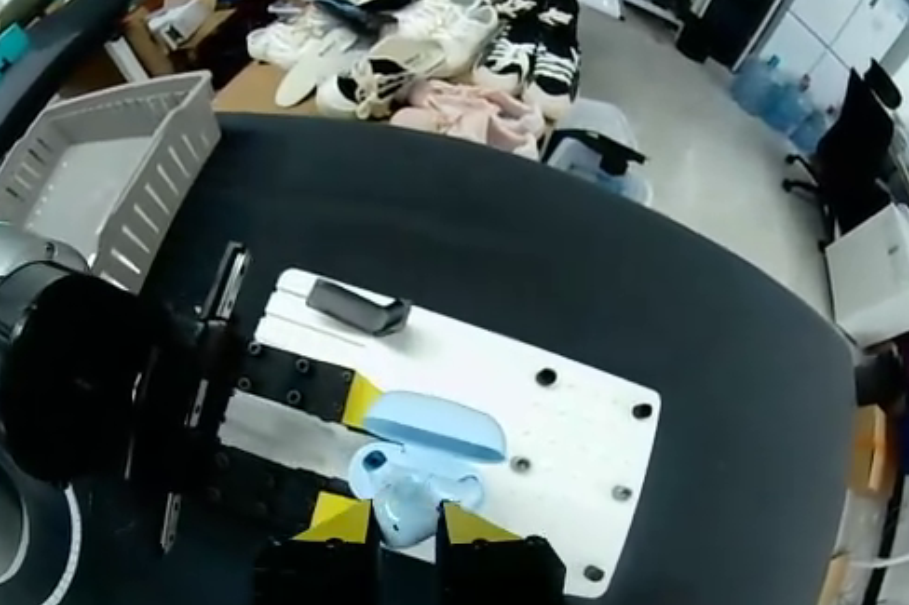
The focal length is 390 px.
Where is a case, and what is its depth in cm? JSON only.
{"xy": [429, 432], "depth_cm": 12.1}
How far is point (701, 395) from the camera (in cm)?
26.0
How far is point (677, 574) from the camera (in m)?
0.23
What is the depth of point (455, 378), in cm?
25.8
